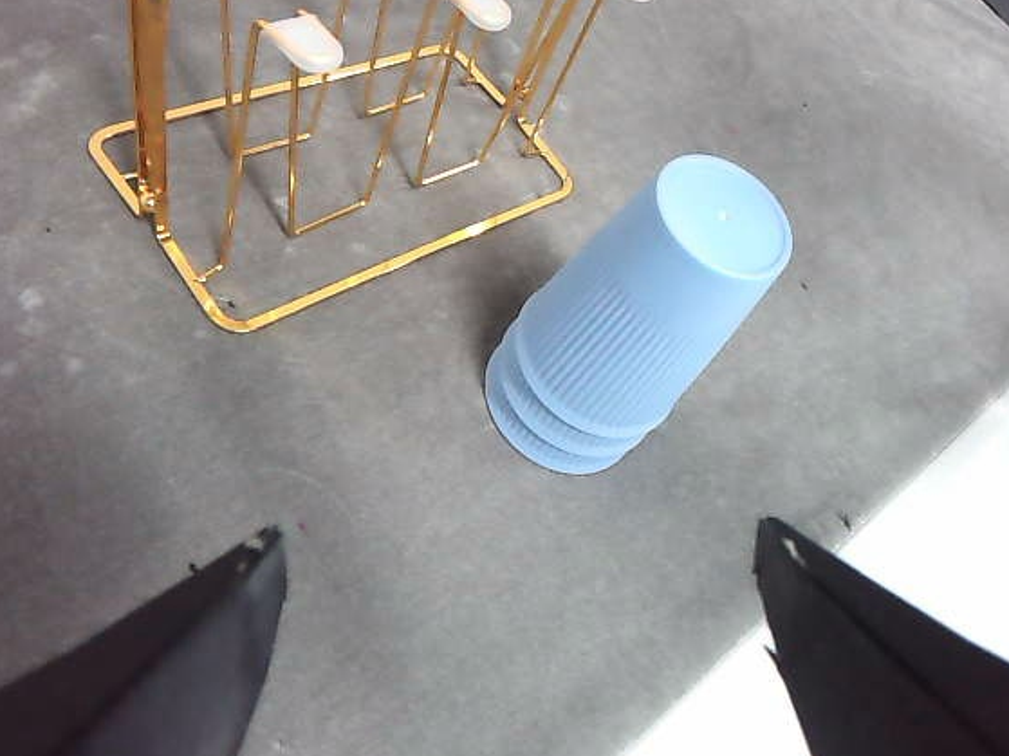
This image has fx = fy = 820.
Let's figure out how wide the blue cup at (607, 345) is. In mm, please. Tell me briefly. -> Measured across, the blue cup at (607, 345) comes to 69 mm.
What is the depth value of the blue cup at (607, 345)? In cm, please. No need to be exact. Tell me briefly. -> In camera coordinates, the blue cup at (607, 345) has a depth of 32 cm.
